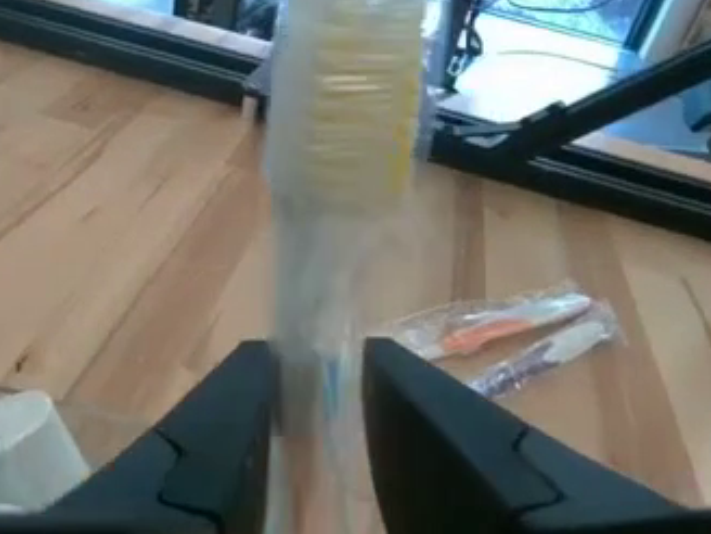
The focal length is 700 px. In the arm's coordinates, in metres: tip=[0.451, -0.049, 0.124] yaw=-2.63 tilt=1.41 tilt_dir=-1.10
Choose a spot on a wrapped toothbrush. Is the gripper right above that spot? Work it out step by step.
Wrapped toothbrush: at (352, 85)
Where the gripper would land: (323, 365)
Gap right in the picture: about -0.007 m (as if seen from straight overhead; perspective puts the point's pixel right of the landing spot)
Gap up in the picture: about 0.003 m
Picture right, in the arm's axes = (cos(yaw), sin(yaw)) = (cos(-2.63), sin(-2.63)) = (-0.872, -0.490)
Picture up, in the arm's axes = (-sin(yaw), cos(yaw)) = (0.490, -0.872)
Move = gap right * picture right + gap up * picture up = -0.007 * (-0.872, -0.490) + 0.003 * (0.490, -0.872) = (0.008, 0.001) m
Goal = tip + move = (0.451, -0.049) + (0.008, 0.001) = (0.459, -0.048) m
Length of the move = sqrt(0.008^2 + 0.001^2) = 0.008 m
Lined up (within 0.02 m)? 0.008 < 0.02, so yes
